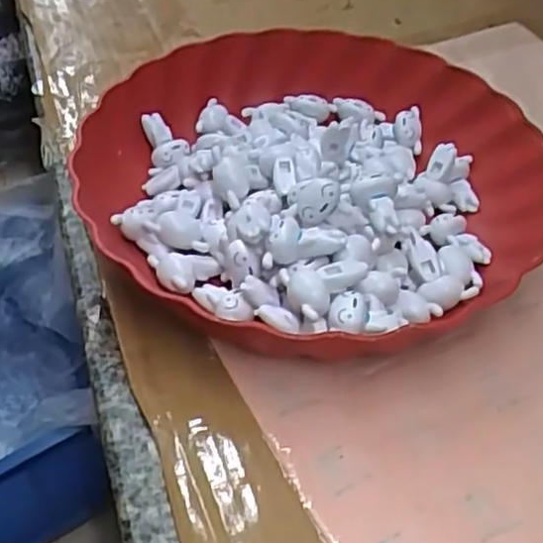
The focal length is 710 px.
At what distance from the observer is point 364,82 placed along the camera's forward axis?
467 millimetres

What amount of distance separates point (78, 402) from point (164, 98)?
52.3 cm

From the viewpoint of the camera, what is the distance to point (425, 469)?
300mm

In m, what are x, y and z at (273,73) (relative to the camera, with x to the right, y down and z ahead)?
(0.002, -0.126, 0.455)

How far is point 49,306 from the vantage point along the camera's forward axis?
1.04 meters

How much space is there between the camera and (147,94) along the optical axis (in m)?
0.42

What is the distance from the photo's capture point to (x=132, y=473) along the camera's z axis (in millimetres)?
302

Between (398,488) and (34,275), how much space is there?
36.14 inches

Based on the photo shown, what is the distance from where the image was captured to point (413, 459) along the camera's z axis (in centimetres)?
30.3

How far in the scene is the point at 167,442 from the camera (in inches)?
12.12

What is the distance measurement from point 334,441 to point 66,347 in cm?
92.4

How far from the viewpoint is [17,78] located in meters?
1.45

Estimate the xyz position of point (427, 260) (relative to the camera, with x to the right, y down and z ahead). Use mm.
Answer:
(78, -6, 356)

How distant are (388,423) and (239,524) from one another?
0.08 metres

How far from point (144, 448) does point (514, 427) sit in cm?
16.4

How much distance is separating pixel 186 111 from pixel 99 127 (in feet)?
0.22

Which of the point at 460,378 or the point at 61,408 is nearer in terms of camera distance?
the point at 460,378

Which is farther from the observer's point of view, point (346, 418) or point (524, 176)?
point (524, 176)

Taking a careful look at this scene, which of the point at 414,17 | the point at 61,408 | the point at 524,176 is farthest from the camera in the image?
the point at 61,408

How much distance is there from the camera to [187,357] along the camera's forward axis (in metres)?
0.33

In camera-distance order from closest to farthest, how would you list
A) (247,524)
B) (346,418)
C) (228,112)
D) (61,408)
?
(247,524), (346,418), (228,112), (61,408)

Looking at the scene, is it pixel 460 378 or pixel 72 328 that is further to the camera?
pixel 72 328

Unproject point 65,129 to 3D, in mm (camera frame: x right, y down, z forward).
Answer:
(-132, -91, 460)
